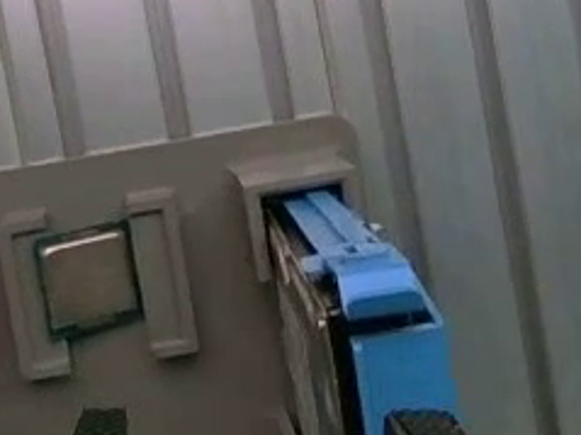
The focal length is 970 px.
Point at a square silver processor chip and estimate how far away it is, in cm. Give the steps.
Pixel: (91, 292)
Edges: (79, 233), (97, 328)
Size in pixels = sqrt((97 - 79)^2 + (328 - 233)^2) = 97 px
Physical size ≈ 3.6 cm
Depth = focal length * physical size / size in pixels = 970 * 3.6 / 97 = 36.0 cm
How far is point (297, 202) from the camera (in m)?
0.321
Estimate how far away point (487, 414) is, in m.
0.372
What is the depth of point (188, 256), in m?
0.358
